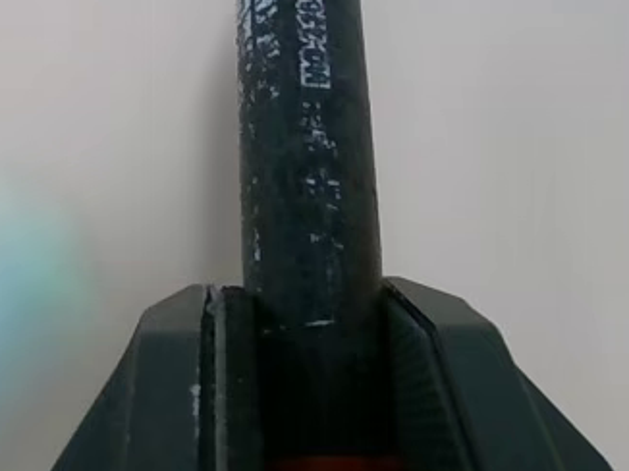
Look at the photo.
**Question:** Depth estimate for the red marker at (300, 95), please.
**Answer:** The depth is 9.3 centimetres.

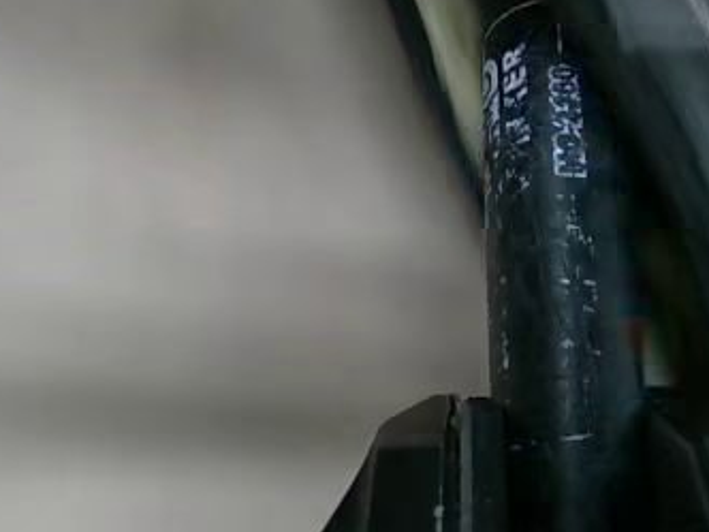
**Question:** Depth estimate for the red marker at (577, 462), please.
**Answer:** The depth is 8.1 centimetres.

